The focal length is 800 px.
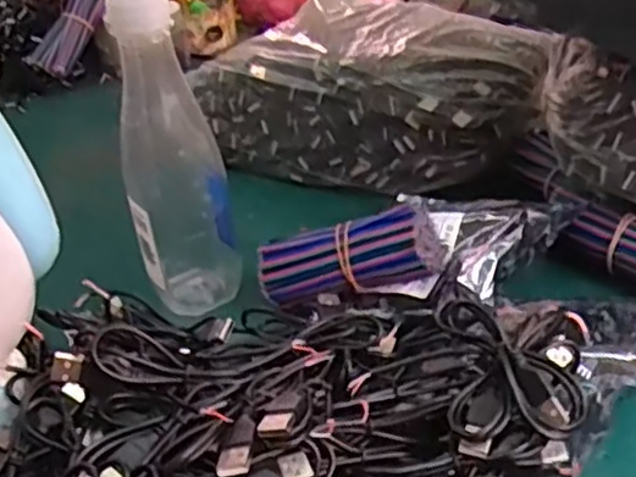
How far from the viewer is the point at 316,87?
592 mm

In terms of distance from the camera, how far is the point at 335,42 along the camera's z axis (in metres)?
0.595

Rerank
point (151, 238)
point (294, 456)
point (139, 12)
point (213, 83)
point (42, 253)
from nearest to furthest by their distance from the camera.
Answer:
point (294, 456), point (42, 253), point (139, 12), point (151, 238), point (213, 83)

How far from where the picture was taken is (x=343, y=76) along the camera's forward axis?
0.580 meters

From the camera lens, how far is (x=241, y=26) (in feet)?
3.025

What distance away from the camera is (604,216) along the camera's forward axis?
1.555 ft

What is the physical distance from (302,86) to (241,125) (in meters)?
0.065

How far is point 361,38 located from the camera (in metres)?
0.602

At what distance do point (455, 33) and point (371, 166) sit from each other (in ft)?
0.411

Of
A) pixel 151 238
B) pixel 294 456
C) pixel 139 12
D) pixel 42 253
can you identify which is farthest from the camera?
pixel 151 238

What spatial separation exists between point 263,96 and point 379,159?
110mm

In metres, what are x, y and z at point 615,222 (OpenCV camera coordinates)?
(0.176, -0.009, 0.473)

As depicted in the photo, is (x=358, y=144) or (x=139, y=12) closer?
(x=139, y=12)

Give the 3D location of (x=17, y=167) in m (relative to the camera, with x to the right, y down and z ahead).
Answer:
(-0.131, -0.031, 0.350)

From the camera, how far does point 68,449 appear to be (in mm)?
334

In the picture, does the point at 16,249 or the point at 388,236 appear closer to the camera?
the point at 16,249

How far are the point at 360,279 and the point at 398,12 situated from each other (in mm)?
310

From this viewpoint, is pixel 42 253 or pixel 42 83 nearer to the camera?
pixel 42 253

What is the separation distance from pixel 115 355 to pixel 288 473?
10.1 centimetres

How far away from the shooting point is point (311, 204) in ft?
1.984

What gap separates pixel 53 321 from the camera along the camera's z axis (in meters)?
0.416

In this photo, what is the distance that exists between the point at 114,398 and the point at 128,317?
0.389 ft

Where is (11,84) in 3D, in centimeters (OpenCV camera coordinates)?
(-33.0, -16.6, 86.1)
